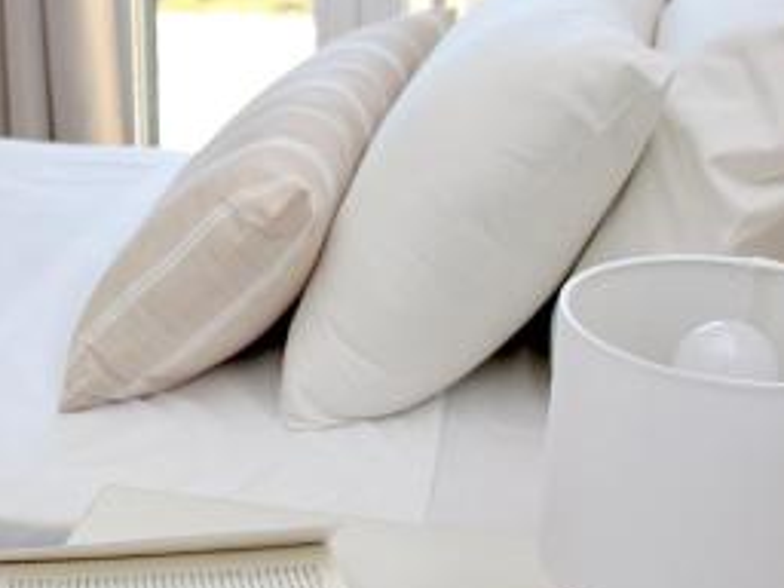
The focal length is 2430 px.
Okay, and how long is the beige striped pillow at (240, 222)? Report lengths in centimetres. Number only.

39.8

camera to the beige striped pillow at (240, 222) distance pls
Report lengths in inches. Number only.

71.0

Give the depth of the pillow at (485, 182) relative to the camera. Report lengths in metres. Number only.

1.727

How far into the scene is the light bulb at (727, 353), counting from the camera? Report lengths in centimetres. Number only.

128.9

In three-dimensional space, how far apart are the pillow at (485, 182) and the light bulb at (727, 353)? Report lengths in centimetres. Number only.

45.5

